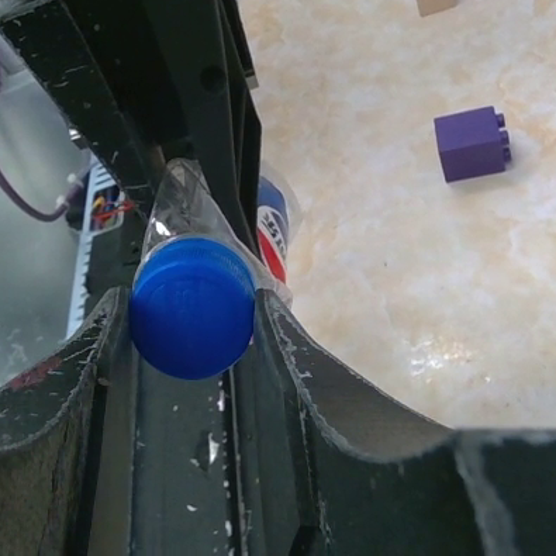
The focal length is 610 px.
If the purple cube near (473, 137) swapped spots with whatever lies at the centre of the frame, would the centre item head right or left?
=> right
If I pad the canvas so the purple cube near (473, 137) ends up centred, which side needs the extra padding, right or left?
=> right
